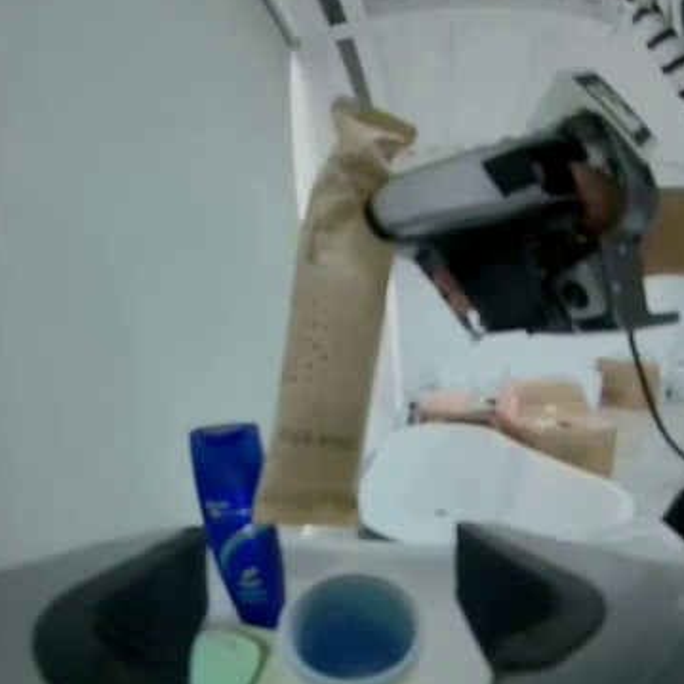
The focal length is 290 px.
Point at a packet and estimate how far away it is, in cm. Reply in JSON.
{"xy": [313, 463], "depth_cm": 12.7}
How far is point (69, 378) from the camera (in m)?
0.25
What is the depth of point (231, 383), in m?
0.56
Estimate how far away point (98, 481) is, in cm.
27.2
